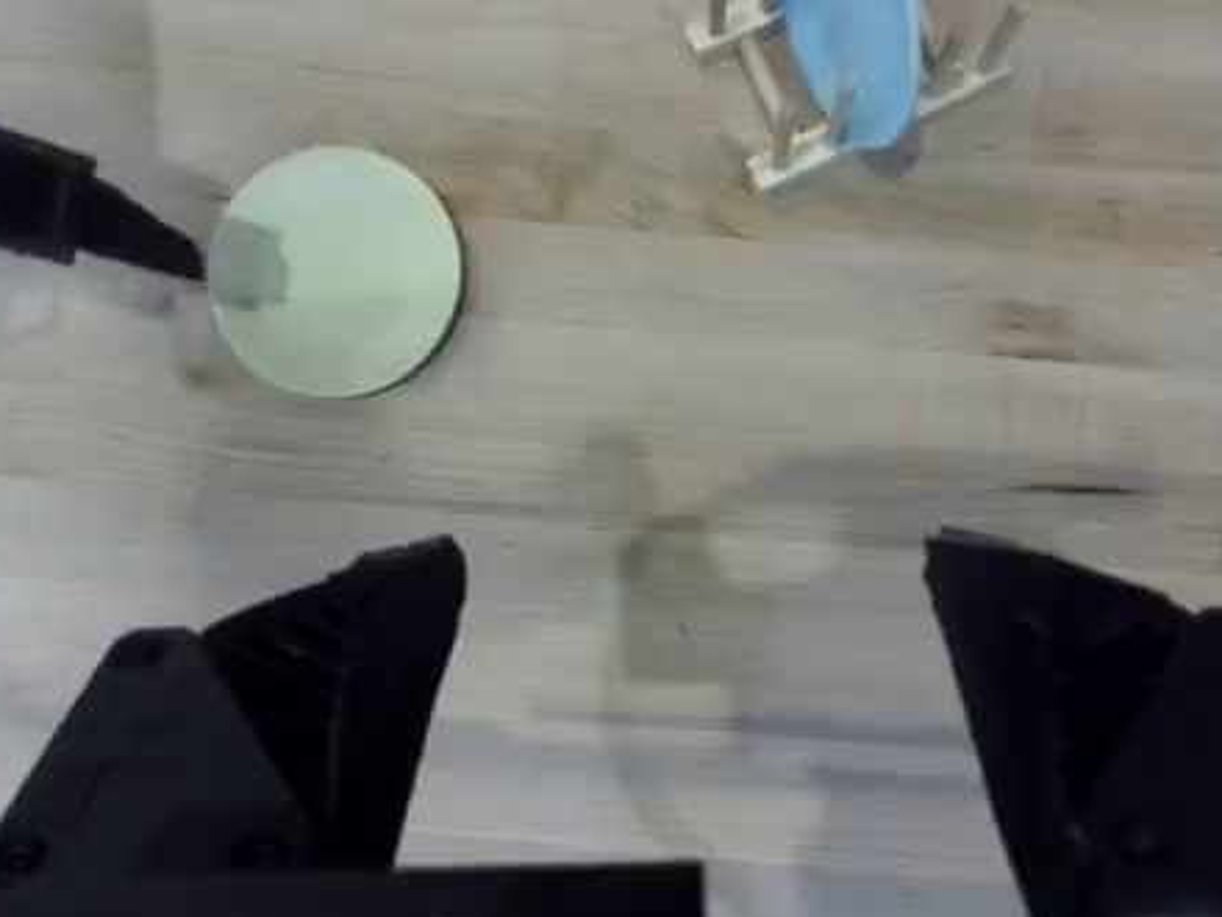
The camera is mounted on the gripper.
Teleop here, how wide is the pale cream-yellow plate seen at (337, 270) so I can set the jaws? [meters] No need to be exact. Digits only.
0.12
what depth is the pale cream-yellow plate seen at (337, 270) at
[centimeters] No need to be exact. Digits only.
47
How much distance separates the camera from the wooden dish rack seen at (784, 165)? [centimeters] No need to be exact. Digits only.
45
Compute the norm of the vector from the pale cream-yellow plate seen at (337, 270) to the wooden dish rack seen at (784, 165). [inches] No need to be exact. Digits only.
8
